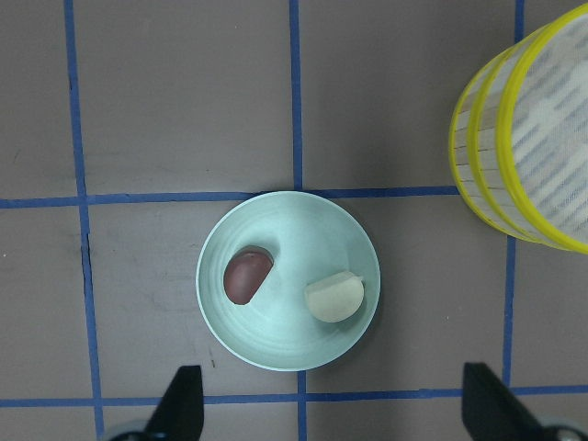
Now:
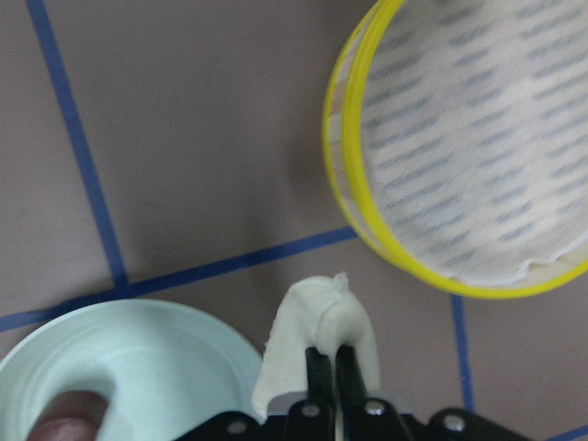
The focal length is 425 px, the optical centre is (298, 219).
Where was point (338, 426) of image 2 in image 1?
on the gripper
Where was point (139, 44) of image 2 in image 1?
[345, 50]
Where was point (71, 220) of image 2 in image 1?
[280, 143]
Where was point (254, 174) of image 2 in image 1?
[393, 138]
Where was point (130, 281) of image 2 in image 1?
[303, 188]
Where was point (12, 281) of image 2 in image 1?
[238, 172]
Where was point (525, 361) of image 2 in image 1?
[555, 316]
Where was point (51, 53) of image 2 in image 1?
[296, 47]
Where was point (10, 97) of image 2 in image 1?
[268, 67]
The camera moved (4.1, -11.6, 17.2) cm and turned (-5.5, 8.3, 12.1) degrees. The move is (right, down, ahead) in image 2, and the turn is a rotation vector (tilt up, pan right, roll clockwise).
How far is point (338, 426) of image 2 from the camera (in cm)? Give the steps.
Same point in image 1: it moves with the camera, so can't triangulate
Depth ≈ 12.7 cm
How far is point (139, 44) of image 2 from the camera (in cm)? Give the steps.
Same point in image 1: (345, 50)
Lens distortion: small
With the camera's turn undone = (345, 50) rotated by (5.5, -8.3, -12.1) degrees = (242, 1)
Shift in x = 242 − 139 = 103 px
Pixels from centre = 242 − 298 = -56 px
Depth = (focal length × move right − pixels from centre × move ahead) ÷ shift = (425 × 4.1 − (-56) × 17.2) ÷ 103 = (1742.5 − (-963.2)) ÷ 103 = 2705.7 ÷ 103 = 26.3 cm
